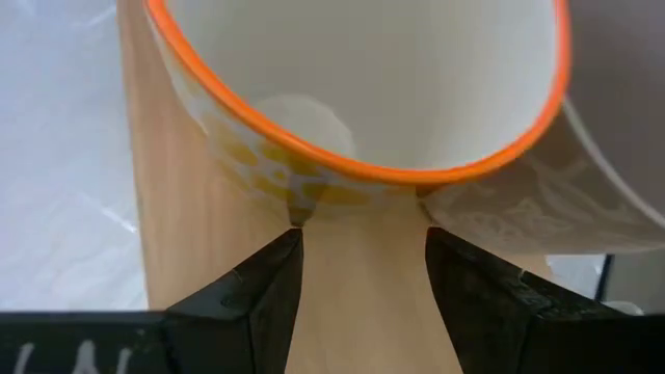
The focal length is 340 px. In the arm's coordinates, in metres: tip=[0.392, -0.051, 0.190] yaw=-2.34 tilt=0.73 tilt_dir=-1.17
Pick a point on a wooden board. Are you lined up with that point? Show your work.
Wooden board: at (370, 328)
Where the gripper would land, going straight down: (323, 263)
Gap right in the image ≈ 0.023 m
Gap up in the image ≈ -0.028 m
Image right, in the arm's axes = (cos(yaw), sin(yaw)) = (cos(-2.34), sin(-2.34)) = (-0.696, -0.718)
Image up, in the arm's axes = (-sin(yaw), cos(yaw)) = (0.718, -0.696)
Move = gap right · image right + gap up · image up = 0.023 · (-0.696, -0.718) + (-0.028) · (0.718, -0.696) = (-0.036, 0.003) m
Target = tip + move = (0.392, -0.051) + (-0.036, 0.003) = (0.356, -0.048) m
Length of the move = √((-0.036)² + 0.003²) = 0.036 m
Lined up (within 0.02 m)? 0.036 ≥ 0.02, so no
